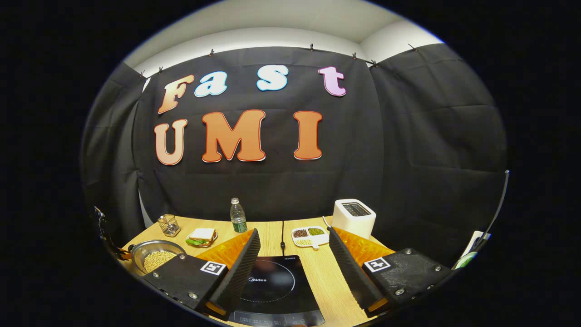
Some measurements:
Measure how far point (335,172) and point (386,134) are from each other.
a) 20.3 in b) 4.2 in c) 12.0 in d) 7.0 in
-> a
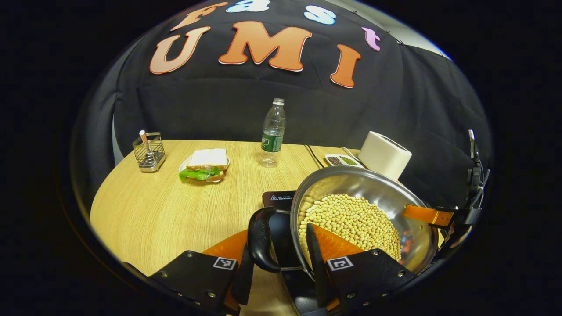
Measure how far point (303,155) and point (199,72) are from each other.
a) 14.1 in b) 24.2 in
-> b
